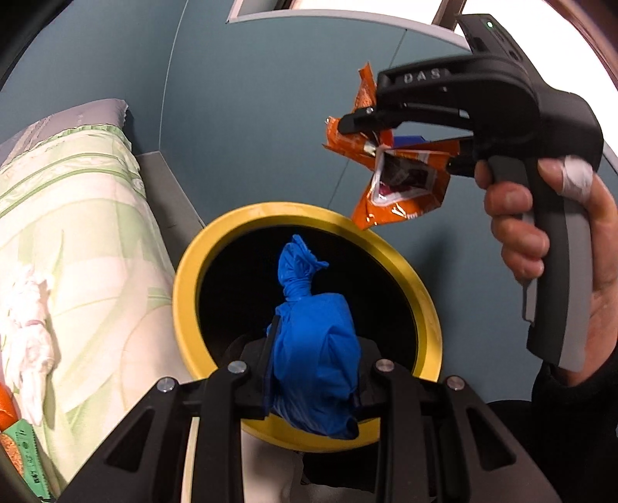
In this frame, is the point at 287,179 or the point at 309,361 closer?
the point at 309,361

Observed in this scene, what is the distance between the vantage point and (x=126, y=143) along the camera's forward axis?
502 millimetres

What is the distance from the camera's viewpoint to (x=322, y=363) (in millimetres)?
81

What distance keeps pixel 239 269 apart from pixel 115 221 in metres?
0.179

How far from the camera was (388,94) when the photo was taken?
9.6 centimetres

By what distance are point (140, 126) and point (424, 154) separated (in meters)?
1.732

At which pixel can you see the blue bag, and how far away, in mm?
(315, 348), 84 mm

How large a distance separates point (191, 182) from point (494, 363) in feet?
4.136

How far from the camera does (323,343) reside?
8.5 cm

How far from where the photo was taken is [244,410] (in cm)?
6.4

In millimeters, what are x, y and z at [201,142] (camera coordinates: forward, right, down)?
(797, -436, -484)

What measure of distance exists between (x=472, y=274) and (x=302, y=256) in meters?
0.312

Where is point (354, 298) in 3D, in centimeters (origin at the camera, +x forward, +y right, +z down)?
(33.3, 6.5, 5.1)

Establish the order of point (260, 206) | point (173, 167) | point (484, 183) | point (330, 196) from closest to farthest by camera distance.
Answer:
point (484, 183), point (260, 206), point (330, 196), point (173, 167)

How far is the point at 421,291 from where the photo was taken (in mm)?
261

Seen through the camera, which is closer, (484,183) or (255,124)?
(484,183)

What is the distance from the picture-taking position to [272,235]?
0.945ft

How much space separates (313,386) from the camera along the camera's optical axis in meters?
0.077

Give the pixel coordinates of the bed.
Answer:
(77, 216)
